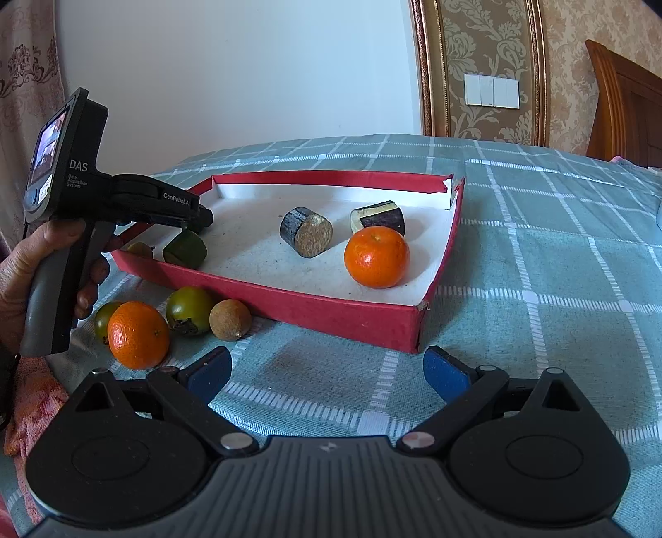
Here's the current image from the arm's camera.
**Which side of the green fruit at 189,307, left or right in the camera view, faces away from the small orange at 375,253?**
Left

**If the small brown fruit at 231,320 were exchanged with the small orange at 375,253, would the small brown fruit at 231,320 have to travel rightward in the camera's view?**
Yes

